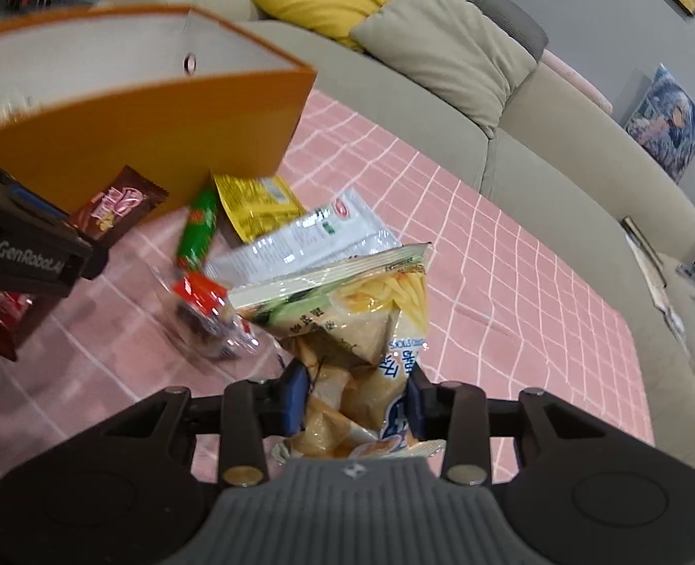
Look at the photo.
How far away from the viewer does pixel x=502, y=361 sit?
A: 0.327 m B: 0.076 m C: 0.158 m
A: 0.327 m

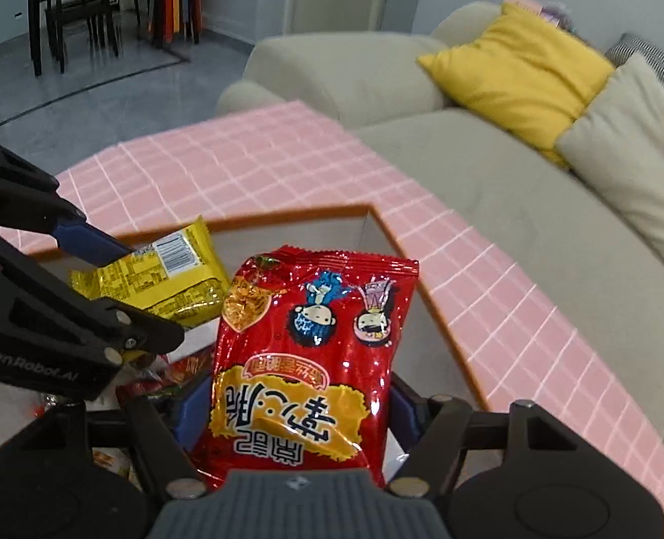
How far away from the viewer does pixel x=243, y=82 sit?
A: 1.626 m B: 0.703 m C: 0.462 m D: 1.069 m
B: 0.703 m

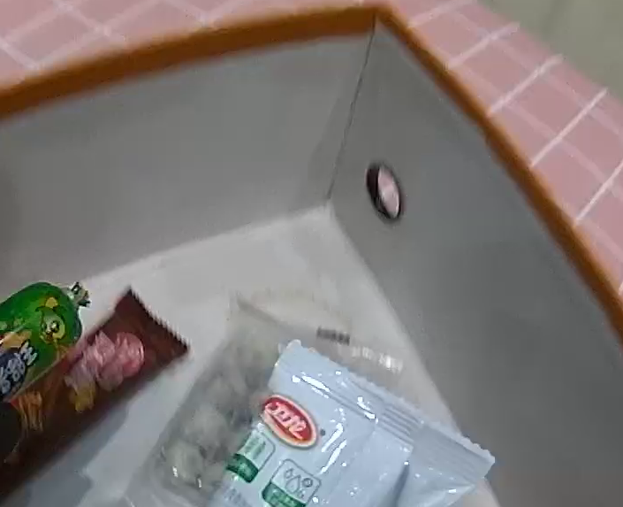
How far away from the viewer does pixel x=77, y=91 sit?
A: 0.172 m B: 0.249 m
A: 0.172 m

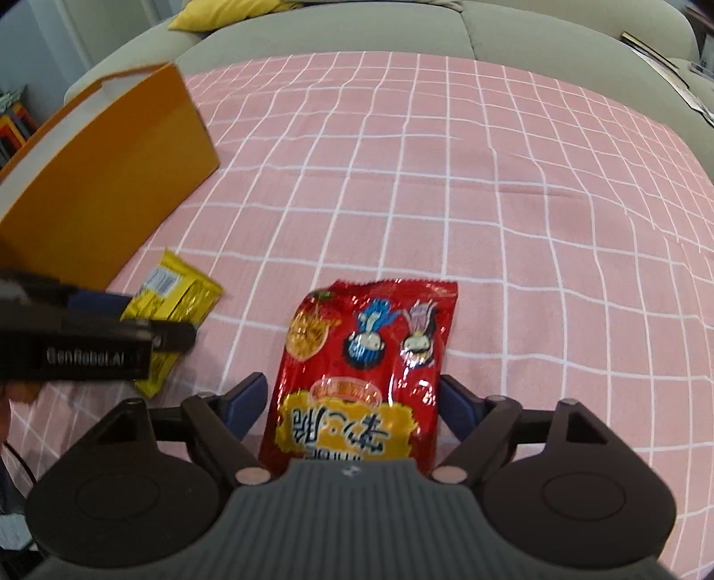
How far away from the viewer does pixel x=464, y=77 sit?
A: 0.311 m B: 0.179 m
A: 0.311 m

